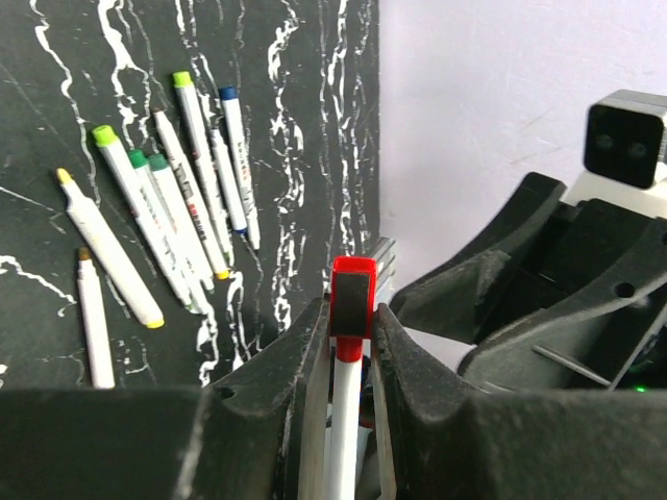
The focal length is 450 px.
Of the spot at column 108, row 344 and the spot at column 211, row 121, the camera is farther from the spot at column 211, row 121.
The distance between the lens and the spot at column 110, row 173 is 251 millimeters.
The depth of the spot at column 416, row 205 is 672 millimeters.
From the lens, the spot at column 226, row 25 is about 315 millimeters away.
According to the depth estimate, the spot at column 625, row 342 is 191 millimeters from the camera.
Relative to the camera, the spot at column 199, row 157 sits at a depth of 301 millimeters.
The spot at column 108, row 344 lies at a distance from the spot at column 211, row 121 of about 158 millimeters.
